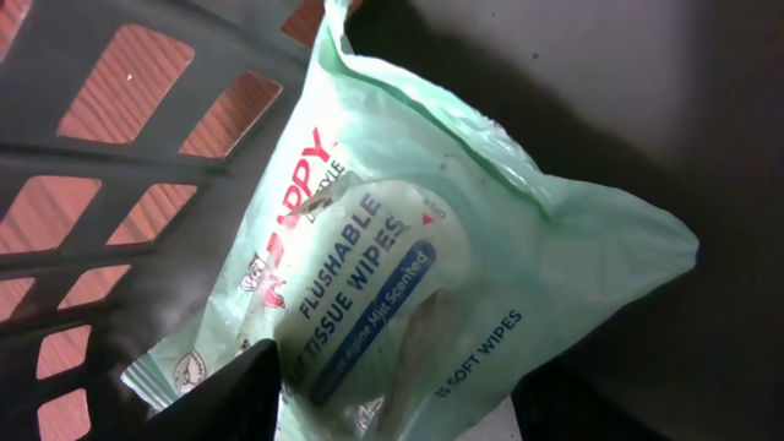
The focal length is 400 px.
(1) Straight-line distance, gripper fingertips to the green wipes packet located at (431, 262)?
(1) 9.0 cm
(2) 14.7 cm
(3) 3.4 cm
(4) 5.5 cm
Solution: (3) 3.4 cm
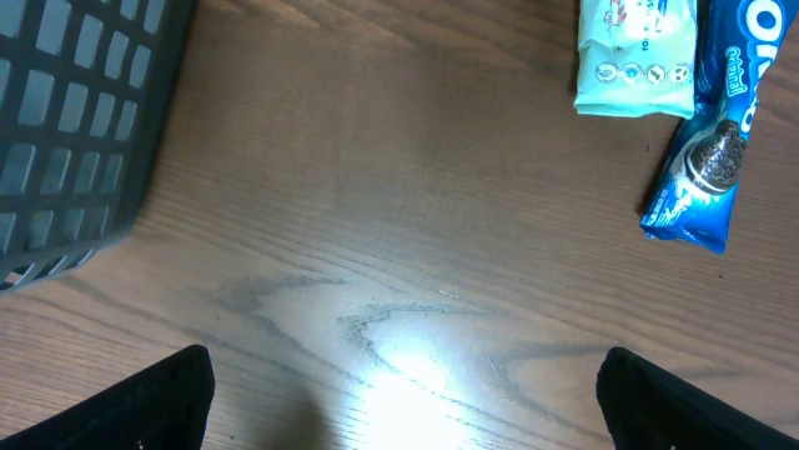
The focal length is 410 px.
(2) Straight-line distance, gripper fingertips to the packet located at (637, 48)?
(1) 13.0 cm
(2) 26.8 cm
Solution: (2) 26.8 cm
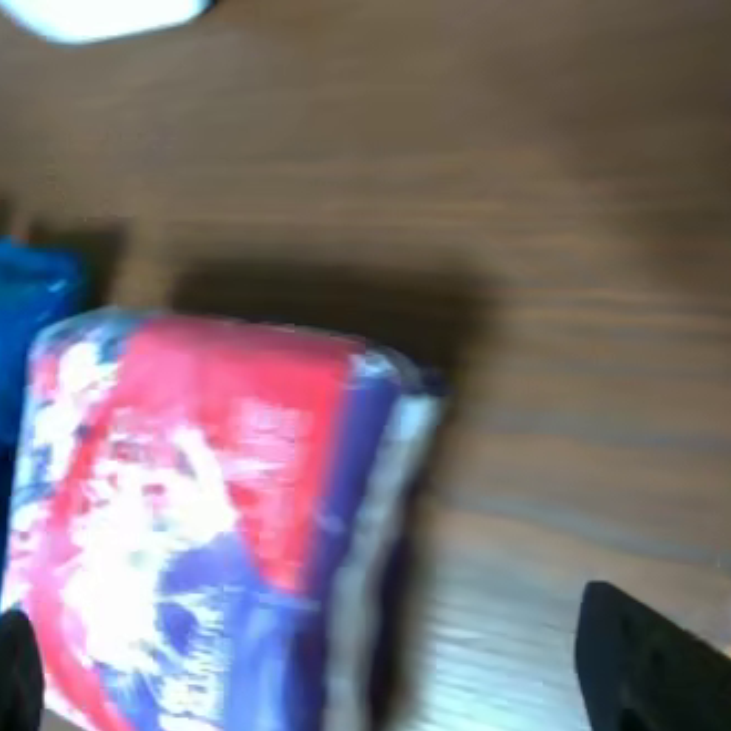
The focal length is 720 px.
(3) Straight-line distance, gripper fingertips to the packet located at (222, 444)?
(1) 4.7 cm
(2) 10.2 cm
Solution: (2) 10.2 cm
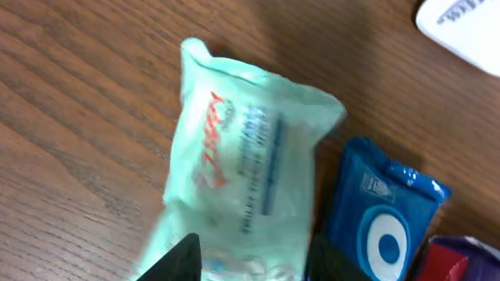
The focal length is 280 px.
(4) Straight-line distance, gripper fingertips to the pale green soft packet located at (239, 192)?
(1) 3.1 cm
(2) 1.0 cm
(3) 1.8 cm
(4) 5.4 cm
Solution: (1) 3.1 cm
